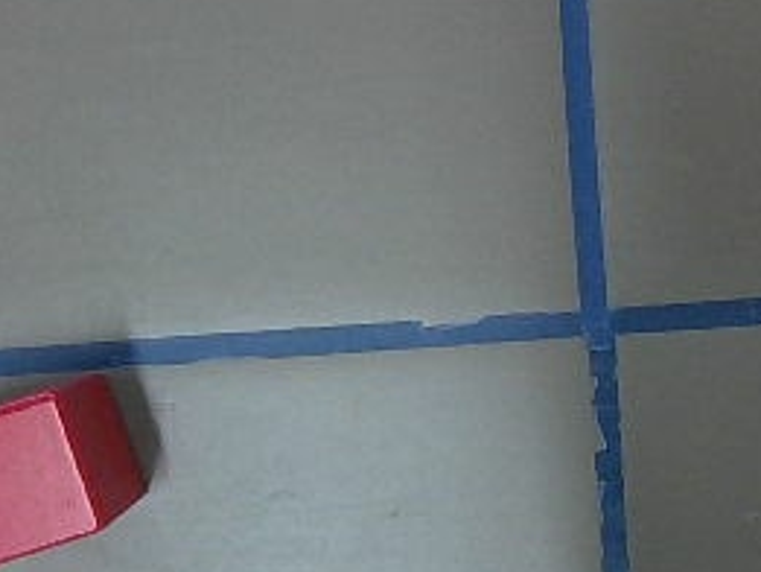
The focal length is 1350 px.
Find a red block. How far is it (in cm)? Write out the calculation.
Position in the image: (30, 474)
Opposite edges: (11, 400), (59, 544)
Size in the image = sqrt((59 - 11)**2 + (544 - 400)**2) = 152 px
True size ~ 4.9 cm
Depth = focal length * true size / size in the image = 1350 * 4.9 / 152 = 43.5 cm
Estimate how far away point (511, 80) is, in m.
0.474
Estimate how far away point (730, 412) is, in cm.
48.4
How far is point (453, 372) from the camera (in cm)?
48.4
